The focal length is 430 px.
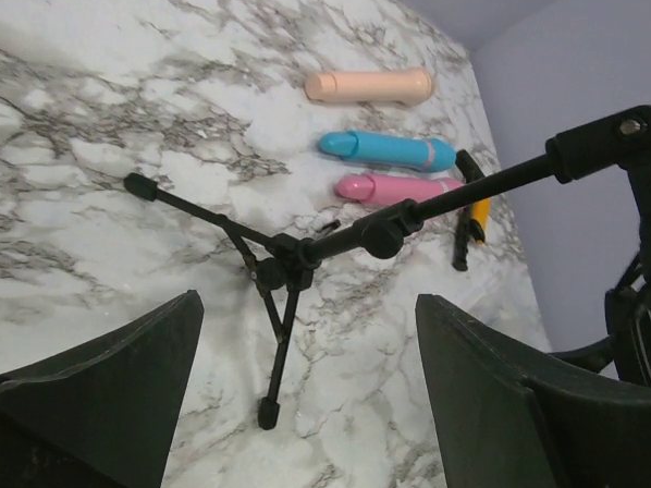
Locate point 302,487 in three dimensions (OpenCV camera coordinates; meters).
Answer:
(-0.018, 0.186, 0.321)

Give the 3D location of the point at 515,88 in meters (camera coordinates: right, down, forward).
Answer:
(0.374, -0.305, 0.835)

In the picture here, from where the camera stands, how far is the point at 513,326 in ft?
2.19

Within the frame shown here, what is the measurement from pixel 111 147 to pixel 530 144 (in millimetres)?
763

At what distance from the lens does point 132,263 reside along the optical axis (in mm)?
277

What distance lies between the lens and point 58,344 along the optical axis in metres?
0.24

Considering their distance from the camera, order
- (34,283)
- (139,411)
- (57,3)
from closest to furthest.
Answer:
(139,411) < (34,283) < (57,3)

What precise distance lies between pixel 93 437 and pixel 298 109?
0.40m

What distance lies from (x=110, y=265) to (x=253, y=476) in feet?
0.57

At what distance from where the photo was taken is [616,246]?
2.347ft

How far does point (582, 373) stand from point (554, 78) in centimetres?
86.5

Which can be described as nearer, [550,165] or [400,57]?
[550,165]

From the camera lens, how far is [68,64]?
0.28m

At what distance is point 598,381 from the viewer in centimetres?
7.3

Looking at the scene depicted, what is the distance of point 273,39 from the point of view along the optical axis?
0.44 m

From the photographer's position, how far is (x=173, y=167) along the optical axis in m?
0.32

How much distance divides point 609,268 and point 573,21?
1.468ft

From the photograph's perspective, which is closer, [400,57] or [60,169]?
[60,169]

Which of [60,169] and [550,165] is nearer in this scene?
[550,165]

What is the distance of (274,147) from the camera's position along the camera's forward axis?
0.40 m

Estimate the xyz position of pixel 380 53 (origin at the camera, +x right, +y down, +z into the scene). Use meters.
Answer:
(0.076, -0.264, 0.594)

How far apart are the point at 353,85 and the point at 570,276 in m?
0.56

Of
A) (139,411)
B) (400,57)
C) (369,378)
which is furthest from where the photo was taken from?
(400,57)
